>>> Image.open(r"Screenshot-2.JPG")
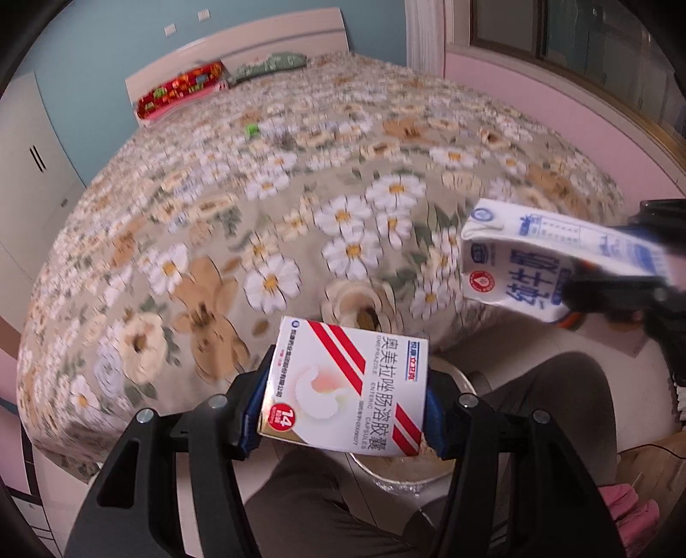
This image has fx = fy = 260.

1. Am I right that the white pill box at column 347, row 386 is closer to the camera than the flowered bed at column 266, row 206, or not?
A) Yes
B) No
A
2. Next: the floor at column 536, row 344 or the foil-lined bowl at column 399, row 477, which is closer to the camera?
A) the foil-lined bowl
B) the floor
A
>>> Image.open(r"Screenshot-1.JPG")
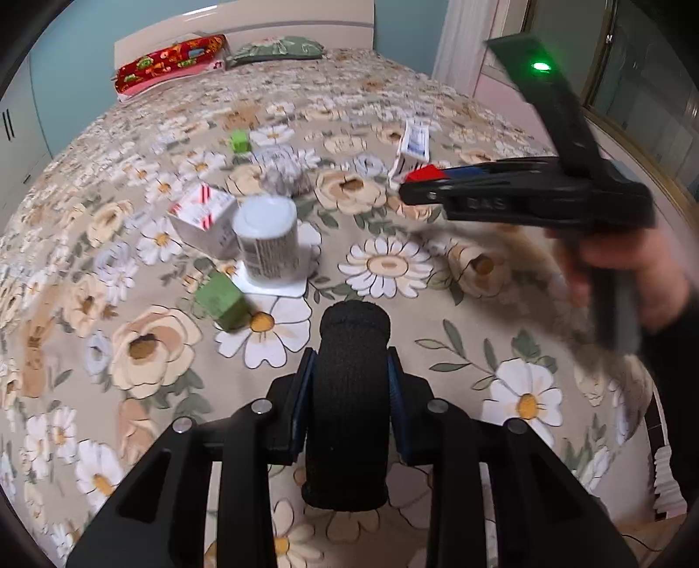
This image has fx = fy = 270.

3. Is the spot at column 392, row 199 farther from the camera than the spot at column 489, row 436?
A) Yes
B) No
A
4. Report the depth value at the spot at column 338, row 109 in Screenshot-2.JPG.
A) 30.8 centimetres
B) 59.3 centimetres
B
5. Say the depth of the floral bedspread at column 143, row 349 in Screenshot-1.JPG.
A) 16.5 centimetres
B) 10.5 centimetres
A
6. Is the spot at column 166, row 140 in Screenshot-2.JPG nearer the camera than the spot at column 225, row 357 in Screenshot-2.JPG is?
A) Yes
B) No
B
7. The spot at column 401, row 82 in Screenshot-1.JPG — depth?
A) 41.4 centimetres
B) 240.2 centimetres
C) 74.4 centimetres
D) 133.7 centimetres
C
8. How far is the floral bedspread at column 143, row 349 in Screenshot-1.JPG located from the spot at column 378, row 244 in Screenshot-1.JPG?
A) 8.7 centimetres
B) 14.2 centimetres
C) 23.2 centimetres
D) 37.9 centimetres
C
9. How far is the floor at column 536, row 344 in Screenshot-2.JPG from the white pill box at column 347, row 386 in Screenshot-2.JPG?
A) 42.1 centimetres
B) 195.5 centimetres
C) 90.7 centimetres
C
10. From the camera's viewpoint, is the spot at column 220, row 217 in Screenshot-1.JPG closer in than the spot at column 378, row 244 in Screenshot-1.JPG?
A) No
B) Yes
B
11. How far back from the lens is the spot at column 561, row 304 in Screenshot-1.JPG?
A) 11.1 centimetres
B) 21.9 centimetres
B
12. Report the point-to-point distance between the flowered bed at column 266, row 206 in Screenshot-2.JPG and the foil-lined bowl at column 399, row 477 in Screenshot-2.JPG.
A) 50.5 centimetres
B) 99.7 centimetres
A
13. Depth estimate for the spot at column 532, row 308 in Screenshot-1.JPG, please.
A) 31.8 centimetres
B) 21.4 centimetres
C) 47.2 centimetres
B
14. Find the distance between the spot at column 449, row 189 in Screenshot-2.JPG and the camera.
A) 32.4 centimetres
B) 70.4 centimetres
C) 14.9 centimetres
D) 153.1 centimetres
A
